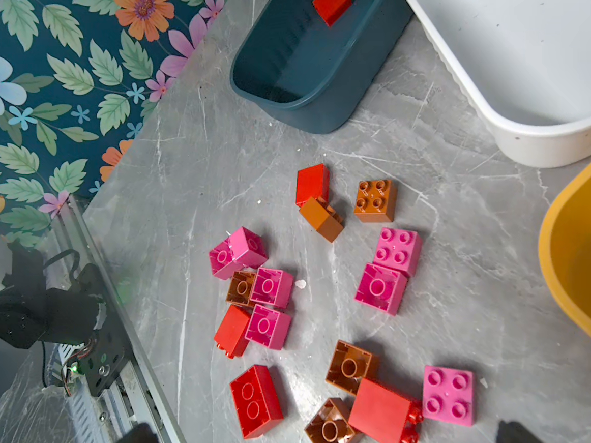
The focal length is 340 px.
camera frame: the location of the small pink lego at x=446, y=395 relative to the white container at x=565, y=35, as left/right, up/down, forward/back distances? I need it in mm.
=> Left 120 mm, down 258 mm, back 55 mm.
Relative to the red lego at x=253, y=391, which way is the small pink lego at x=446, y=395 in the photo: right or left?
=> Right.
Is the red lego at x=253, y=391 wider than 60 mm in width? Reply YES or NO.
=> NO.
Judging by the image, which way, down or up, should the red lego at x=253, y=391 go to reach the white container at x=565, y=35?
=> Up.
